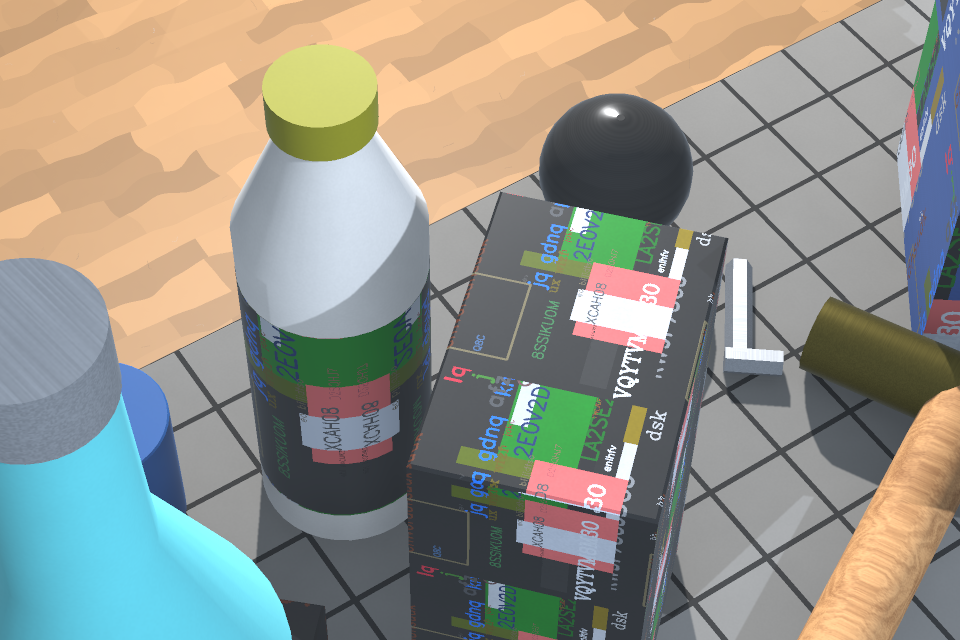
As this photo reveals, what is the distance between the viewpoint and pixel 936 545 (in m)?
0.645

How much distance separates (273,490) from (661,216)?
0.164m

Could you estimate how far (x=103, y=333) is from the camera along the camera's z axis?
0.334 meters

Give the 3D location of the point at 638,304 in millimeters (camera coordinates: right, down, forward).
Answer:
(40, -4, 523)

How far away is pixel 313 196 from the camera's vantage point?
0.548 metres

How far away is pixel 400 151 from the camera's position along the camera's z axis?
159.0cm

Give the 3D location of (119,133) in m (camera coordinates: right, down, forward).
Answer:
(-0.279, -0.144, 1.598)

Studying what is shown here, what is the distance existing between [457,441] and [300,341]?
0.098 meters

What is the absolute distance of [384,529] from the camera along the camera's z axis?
0.663 m

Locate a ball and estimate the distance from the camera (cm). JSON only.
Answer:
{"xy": [618, 159], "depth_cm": 69.7}

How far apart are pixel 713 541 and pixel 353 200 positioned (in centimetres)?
18.7

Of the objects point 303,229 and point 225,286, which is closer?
point 303,229

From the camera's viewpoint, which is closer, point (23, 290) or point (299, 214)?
point (23, 290)

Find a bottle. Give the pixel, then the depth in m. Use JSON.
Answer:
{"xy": [333, 299], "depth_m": 0.563}

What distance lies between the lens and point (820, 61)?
2.612 feet

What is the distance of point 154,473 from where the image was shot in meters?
0.626

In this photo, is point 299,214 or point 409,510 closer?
point 409,510

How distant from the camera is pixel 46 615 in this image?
37.6cm

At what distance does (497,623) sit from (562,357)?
77mm
